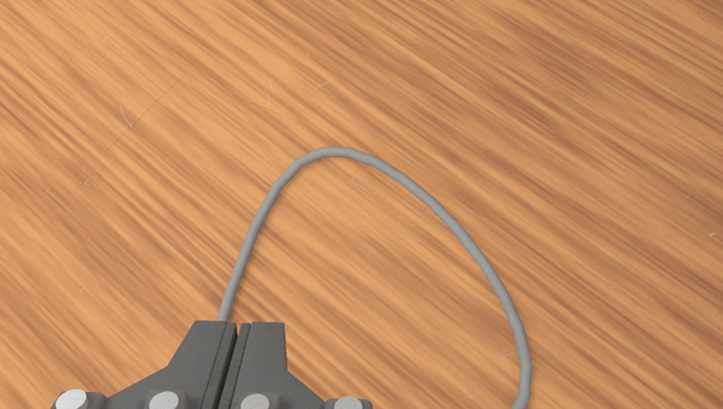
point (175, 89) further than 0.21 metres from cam yep
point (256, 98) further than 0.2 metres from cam yep
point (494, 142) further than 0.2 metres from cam yep
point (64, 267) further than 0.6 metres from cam nope
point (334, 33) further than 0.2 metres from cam yep
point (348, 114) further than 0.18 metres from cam yep
